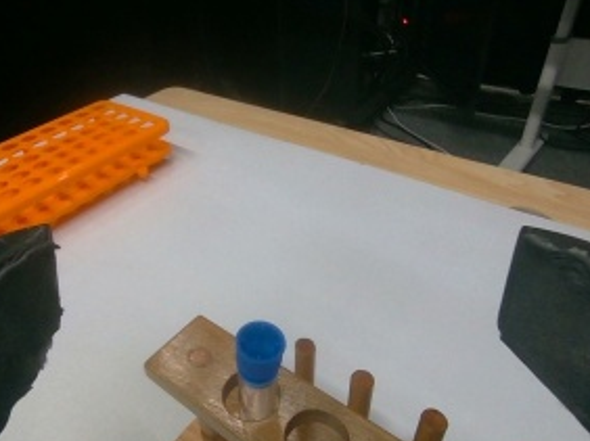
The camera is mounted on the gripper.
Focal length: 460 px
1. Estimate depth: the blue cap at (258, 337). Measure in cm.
It's about 14.9 cm away.
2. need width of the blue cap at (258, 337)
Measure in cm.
It measures about 1.4 cm.
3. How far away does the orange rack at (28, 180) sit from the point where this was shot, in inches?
It's 16.0 in away.
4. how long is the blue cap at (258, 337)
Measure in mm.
Maybe 20 mm.
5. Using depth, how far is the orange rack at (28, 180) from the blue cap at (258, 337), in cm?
~32.8 cm
